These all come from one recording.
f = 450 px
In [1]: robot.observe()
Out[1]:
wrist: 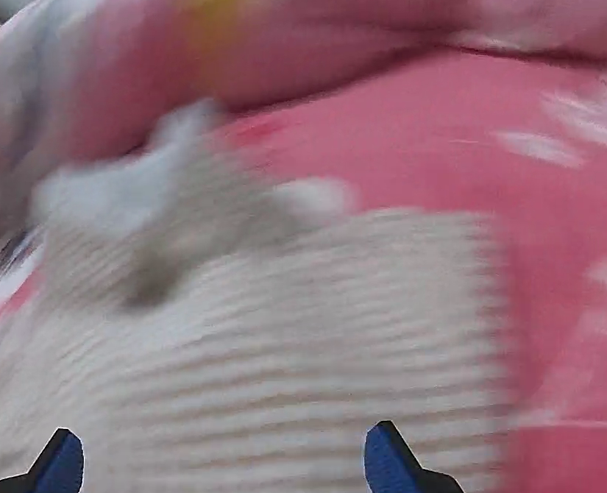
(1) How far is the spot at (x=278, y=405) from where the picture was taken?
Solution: 7.3 inches
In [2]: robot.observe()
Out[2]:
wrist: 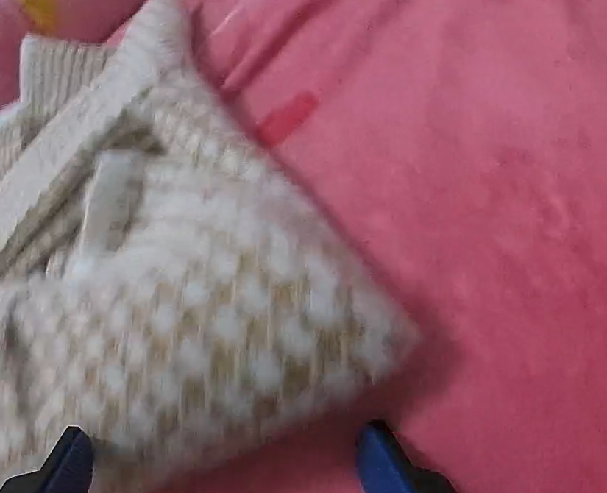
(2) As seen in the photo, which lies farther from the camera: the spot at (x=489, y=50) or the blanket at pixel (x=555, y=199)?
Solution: the spot at (x=489, y=50)
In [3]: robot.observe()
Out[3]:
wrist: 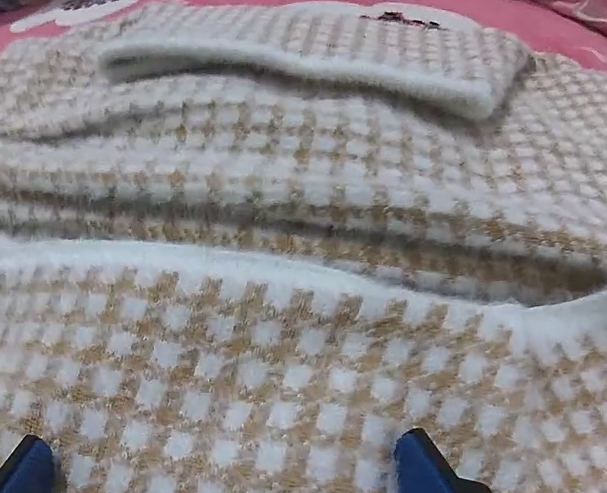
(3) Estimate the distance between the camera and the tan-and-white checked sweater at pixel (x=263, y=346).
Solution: 4.8 inches
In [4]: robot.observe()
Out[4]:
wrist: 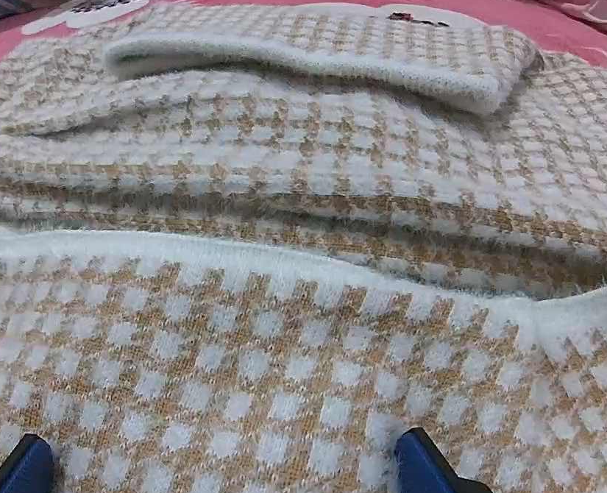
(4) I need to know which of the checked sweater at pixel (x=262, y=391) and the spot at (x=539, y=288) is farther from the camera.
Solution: the spot at (x=539, y=288)
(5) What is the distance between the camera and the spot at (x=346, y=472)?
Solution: 3.9 inches
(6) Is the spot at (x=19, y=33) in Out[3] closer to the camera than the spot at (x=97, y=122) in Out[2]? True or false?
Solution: false
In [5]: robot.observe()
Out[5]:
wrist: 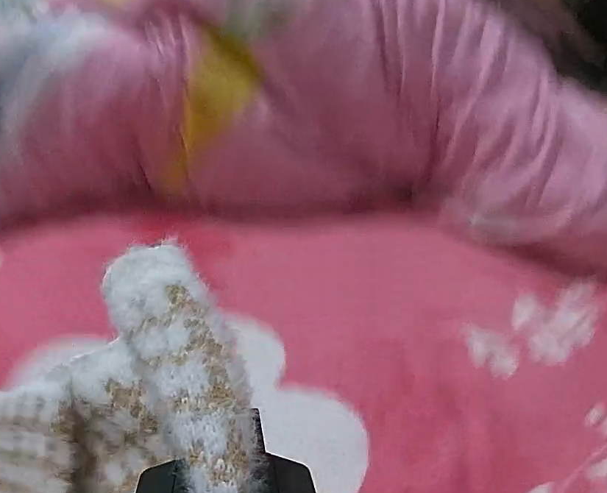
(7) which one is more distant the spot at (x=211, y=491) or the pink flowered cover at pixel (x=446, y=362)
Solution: the pink flowered cover at pixel (x=446, y=362)
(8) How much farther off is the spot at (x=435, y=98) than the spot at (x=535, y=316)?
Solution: 2.5 inches
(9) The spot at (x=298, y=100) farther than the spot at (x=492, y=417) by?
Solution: 5.8 inches
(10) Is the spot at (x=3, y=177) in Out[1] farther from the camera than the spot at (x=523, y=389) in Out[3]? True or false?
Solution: true
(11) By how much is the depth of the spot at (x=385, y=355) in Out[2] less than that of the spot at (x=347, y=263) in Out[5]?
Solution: 11.3 inches
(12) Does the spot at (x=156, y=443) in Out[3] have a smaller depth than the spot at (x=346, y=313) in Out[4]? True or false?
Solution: true
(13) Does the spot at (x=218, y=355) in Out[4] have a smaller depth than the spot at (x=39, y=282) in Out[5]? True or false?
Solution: true
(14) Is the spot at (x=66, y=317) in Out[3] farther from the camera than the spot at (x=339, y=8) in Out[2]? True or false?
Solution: false
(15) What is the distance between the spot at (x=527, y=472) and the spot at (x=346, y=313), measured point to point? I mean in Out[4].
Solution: 2.6 inches
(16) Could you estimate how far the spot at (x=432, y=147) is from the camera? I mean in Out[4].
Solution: 6.8 inches
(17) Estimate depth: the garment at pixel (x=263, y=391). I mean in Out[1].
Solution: 7.5 inches
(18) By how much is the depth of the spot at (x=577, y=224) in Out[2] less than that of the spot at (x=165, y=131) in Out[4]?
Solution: 3.3 inches
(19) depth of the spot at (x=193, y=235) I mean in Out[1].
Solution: 11.2 inches
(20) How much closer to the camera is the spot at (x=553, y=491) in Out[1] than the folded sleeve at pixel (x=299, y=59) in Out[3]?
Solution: 2.7 inches
